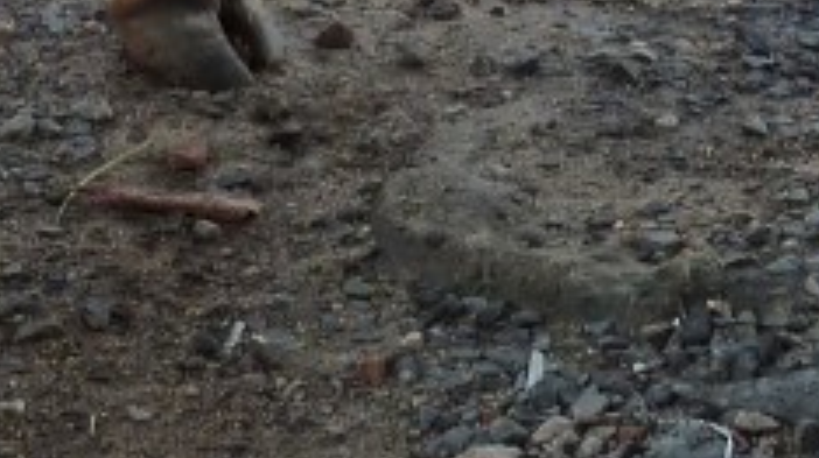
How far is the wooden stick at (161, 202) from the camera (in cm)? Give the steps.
Opposite edges: (87, 189), (260, 214)
Actual size ≈ 18.0 cm
Size in the image = √((260 − 87)² + (214 − 189)²) = 175 px
Focal length ≈ 2860 px
Depth = focal length × actual size / size in the image = 2860 × 18.0 / 175 = 294.2 cm
